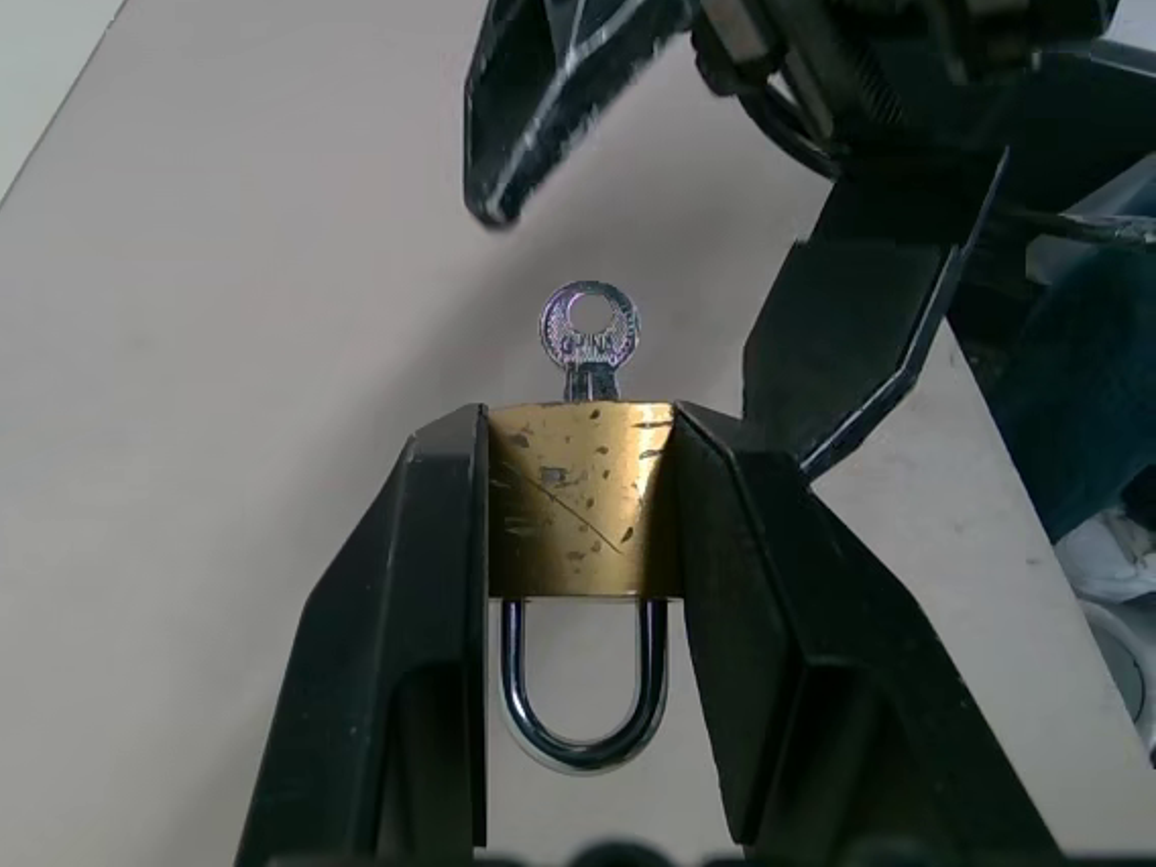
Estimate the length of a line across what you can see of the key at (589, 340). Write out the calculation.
True span ~ 1.4 cm
Endpoints: (542, 340), (638, 340)
Span in the image = 638 - 542 = 96 px
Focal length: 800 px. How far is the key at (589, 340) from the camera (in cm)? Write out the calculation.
Distance from the camera = focal length * true span / span in the image = 800 * 1.4 / 96 = 11.7 cm
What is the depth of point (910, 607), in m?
0.066
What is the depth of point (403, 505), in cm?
7.7
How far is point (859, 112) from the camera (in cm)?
13.7
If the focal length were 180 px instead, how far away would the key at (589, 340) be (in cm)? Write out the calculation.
Distance from the camera = focal length * true span / span in the image = 180 * 1.4 / 96 = 2.6 cm
